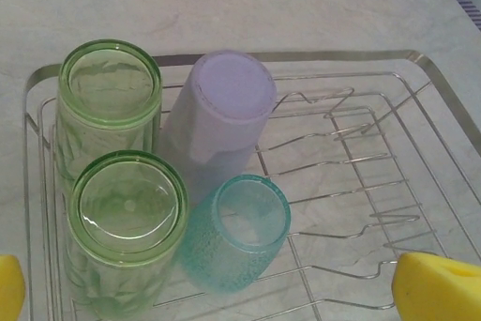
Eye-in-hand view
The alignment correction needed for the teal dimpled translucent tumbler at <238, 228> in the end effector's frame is 0.8 in to the right and 3.2 in down.
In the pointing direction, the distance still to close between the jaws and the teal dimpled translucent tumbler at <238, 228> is 4.5 in.
